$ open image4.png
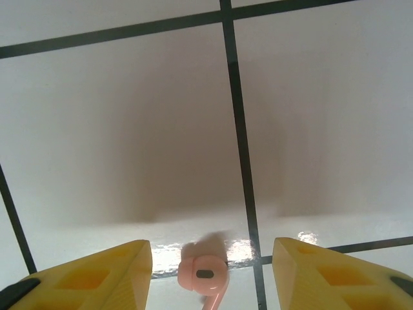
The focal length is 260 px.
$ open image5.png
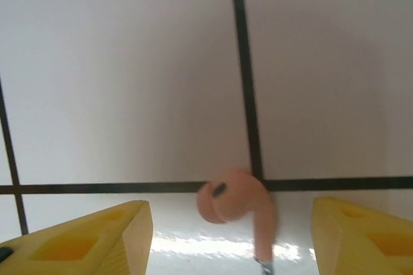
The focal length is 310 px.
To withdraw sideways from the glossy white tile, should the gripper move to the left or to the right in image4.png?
left
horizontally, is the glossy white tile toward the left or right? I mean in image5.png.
left
